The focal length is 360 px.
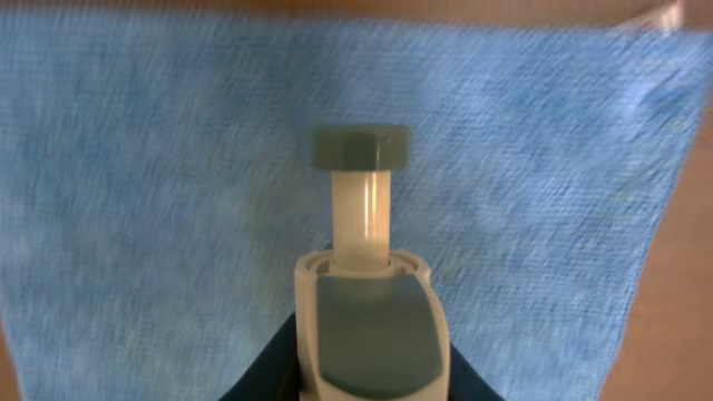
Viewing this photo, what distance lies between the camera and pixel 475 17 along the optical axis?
0.134 metres

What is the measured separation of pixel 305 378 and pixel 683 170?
0.555 ft

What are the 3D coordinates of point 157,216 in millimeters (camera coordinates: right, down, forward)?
(-85, 7, 160)

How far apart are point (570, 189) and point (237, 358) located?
16.8 centimetres

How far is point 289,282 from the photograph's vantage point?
0.164 m

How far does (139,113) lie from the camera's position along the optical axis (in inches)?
5.87

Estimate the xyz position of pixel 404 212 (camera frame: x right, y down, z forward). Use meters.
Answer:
(0.023, 0.004, 0.153)

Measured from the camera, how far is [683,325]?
0.162m

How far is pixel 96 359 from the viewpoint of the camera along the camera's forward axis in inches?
7.14

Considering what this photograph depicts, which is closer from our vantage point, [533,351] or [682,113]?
[682,113]

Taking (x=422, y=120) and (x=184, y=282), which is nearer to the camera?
(x=422, y=120)

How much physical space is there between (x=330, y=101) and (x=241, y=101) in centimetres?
3.6

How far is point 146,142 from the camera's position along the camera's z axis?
15.2 cm

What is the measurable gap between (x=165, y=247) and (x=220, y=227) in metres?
0.028

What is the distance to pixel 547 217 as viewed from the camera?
0.492 feet

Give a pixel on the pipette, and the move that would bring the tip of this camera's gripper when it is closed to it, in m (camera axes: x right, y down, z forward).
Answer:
(367,324), offset (0.003, -0.012, -0.025)

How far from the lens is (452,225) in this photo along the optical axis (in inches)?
6.03

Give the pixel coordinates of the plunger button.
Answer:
(359, 147)

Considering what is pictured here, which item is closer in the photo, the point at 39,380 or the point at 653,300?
the point at 653,300
